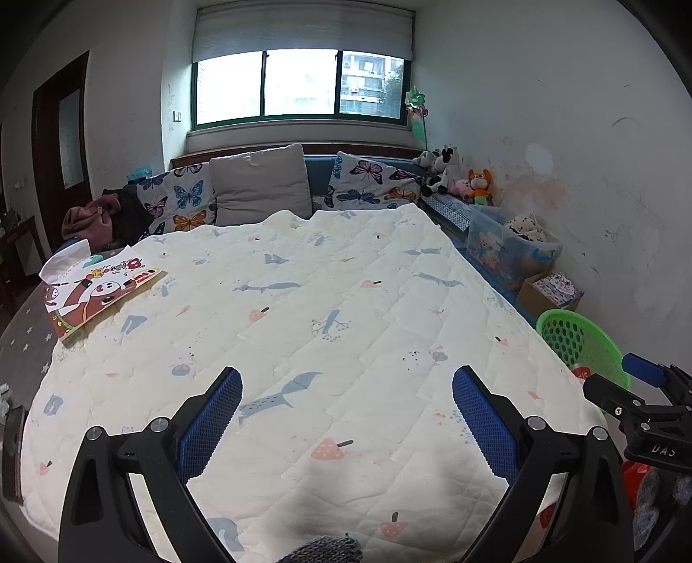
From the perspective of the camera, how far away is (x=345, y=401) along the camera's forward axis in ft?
0.825

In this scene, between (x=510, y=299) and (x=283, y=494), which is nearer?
(x=283, y=494)

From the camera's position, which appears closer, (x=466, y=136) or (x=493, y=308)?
(x=493, y=308)

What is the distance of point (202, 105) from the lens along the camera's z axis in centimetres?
174.5

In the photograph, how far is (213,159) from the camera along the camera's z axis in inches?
53.88

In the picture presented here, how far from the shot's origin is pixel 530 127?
909mm

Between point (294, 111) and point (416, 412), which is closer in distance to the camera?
point (416, 412)

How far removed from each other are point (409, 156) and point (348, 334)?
2049 millimetres

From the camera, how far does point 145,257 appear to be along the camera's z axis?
18.73 inches

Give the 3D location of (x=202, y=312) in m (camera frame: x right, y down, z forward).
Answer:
(-0.208, 0.026, 0.348)

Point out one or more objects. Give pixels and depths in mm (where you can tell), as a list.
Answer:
- colourful cartoon-printed paper bag (99, 295)
- cream quilt (346, 303): 381 mm

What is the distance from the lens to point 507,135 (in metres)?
1.081

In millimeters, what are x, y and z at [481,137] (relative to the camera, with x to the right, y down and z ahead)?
(855, -988, 1300)

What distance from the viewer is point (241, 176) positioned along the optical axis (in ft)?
4.608

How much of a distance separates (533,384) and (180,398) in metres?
0.416

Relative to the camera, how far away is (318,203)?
1.659 m

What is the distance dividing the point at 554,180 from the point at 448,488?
52.47 inches

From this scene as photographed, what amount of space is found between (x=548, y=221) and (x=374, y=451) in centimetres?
131.0
